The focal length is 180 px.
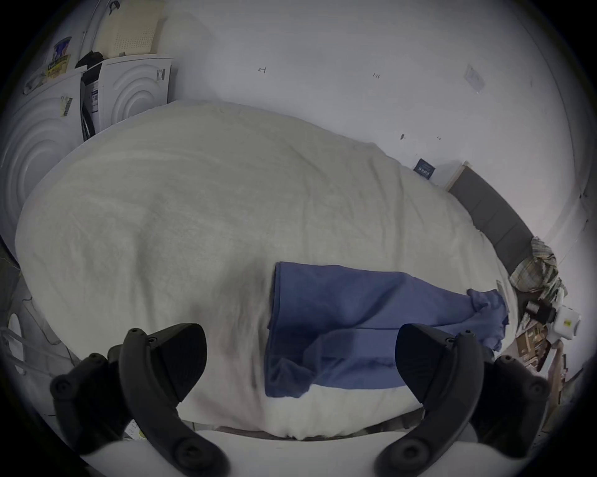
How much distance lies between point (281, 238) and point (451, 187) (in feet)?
4.939

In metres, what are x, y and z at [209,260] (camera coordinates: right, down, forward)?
(-0.102, 0.025, 0.184)

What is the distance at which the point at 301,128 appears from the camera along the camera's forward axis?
27.23 inches

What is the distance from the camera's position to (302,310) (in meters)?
0.177

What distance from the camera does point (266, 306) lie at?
6.83 inches

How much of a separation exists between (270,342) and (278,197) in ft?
0.726

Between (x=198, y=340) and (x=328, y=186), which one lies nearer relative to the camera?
(x=198, y=340)

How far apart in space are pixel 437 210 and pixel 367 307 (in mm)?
648

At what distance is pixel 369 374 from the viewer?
0.145 m

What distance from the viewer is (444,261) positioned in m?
0.362

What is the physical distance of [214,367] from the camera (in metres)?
0.119

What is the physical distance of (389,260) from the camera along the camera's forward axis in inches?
11.18

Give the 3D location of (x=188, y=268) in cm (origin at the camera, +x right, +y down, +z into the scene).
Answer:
(-12.1, 3.2, 16.9)

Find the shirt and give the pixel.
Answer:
(356, 322)

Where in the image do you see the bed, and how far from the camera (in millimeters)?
[160, 210], 199 millimeters

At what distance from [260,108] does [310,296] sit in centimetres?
114.9

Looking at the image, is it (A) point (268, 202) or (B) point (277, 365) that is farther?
(A) point (268, 202)

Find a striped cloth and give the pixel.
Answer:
[536,268]

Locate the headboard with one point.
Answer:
(492, 212)

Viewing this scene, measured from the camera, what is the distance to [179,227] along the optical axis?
0.640 ft

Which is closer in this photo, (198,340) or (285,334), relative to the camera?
(198,340)
